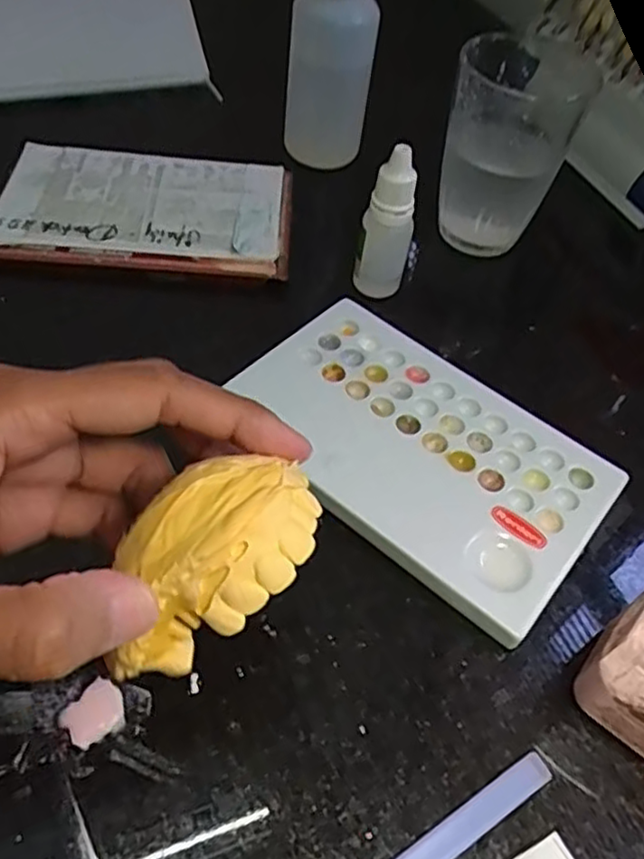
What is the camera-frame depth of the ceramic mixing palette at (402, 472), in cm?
28.4
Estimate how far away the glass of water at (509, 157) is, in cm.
35.6
